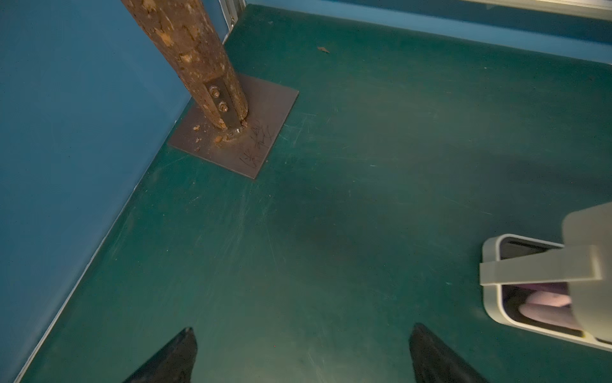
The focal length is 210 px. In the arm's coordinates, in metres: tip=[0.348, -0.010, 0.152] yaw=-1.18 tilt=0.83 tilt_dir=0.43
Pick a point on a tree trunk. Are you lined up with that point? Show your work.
Tree trunk: at (199, 49)
Going straight down, the gripper lands at: (307, 309)
Offset right in the image: about -0.092 m
Offset up in the image: about 0.208 m
Image right, in the arm's axes = (cos(yaw), sin(yaw)) = (cos(-1.18), sin(-1.18)) = (0.381, -0.925)
Image up, in the arm's axes = (-sin(yaw), cos(yaw)) = (0.925, 0.381)
Move = offset right * image right + offset up * image up = -0.092 * (0.381, -0.925) + 0.208 * (0.925, 0.381) = (0.157, 0.164) m
Goal = tip + move = (0.348, -0.010) + (0.157, 0.164) = (0.505, 0.154) m
Distance to move = sqrt(0.157^2 + 0.164^2) = 0.227 m
Lined up (within 0.02 m)? 0.227 >= 0.02, so no
